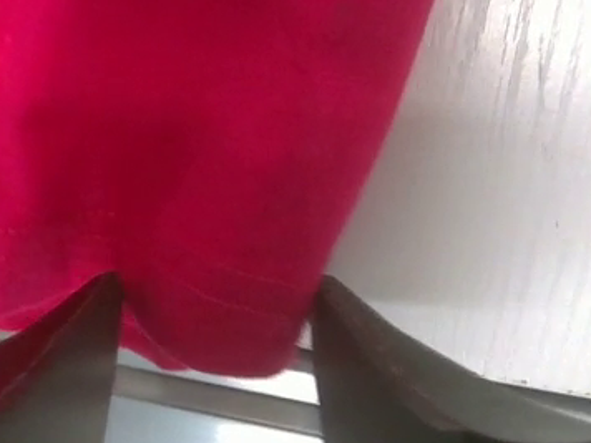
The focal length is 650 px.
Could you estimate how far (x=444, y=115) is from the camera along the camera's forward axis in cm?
14.5

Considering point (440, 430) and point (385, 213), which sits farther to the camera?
point (385, 213)

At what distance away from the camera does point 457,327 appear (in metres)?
0.16

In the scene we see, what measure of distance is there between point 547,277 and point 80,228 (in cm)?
10.7

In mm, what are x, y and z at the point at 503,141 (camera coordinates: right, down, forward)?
(45, -18, 146)

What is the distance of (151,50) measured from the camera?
0.440 feet

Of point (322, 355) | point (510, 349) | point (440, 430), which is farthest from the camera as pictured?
point (510, 349)

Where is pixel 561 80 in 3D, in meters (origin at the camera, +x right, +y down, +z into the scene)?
(0.056, -0.030, 0.142)

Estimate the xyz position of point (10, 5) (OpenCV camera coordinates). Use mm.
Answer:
(-63, -48, 135)

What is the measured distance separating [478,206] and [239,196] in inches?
2.15

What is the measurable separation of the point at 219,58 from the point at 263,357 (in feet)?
0.22

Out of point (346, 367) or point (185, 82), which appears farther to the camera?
point (185, 82)

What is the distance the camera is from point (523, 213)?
150 millimetres

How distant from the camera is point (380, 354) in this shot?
0.320 feet

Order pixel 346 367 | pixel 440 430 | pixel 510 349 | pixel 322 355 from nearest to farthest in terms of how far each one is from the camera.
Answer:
pixel 440 430, pixel 346 367, pixel 322 355, pixel 510 349

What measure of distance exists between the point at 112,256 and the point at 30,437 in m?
0.07

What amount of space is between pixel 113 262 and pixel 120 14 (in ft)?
0.18

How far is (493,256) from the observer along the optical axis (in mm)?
153

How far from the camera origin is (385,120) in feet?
0.45

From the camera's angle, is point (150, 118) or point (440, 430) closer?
point (440, 430)

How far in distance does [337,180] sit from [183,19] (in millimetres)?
47

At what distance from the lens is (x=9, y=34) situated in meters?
0.14

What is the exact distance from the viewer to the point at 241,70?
132 millimetres
